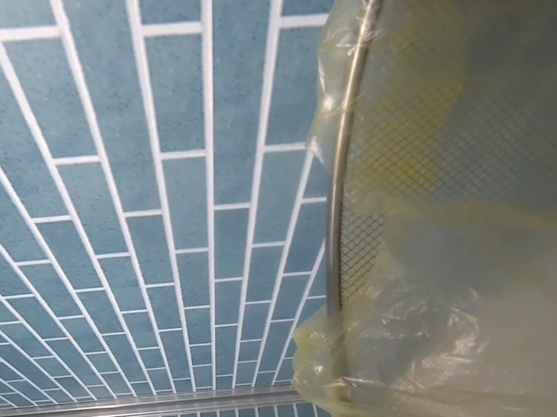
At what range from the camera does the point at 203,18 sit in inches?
10.11

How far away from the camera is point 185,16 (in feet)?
0.831

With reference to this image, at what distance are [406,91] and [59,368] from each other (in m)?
0.646

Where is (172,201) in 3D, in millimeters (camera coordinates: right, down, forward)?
(-95, -5, 358)

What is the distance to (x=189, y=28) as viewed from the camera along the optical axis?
10.16 inches

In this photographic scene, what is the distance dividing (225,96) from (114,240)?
179 millimetres

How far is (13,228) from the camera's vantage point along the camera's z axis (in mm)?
342

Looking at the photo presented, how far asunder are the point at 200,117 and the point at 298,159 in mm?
90

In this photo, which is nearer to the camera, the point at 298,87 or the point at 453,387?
the point at 453,387

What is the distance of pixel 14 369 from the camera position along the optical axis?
1.855 ft

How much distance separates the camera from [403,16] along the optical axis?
6.67 inches

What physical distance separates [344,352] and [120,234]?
26.4 centimetres

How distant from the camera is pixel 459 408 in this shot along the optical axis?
17.6 centimetres

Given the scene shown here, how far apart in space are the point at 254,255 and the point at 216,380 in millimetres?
404

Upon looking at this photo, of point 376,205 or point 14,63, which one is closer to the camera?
point 376,205

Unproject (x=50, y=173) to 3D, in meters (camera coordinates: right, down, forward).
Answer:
(-0.182, -0.027, 0.308)

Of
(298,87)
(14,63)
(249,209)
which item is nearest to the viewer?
(14,63)

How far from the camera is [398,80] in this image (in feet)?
0.602

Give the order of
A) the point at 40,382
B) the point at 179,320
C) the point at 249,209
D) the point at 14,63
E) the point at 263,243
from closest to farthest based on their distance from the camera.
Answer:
the point at 14,63 → the point at 249,209 → the point at 263,243 → the point at 179,320 → the point at 40,382

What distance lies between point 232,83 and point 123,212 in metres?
0.149

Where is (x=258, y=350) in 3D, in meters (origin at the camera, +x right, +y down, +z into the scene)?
(-0.034, 0.220, 0.655)

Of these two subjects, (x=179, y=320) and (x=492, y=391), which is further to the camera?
(x=179, y=320)

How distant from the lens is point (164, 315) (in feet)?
1.698
